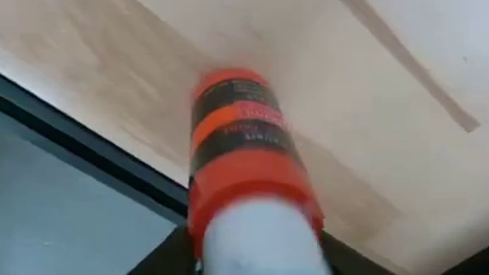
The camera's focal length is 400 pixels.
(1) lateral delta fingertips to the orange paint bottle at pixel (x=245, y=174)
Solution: 0.4 centimeters left.
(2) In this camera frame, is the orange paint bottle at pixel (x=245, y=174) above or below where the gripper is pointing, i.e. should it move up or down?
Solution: Up.
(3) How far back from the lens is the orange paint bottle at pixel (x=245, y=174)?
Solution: 8.7 centimeters.
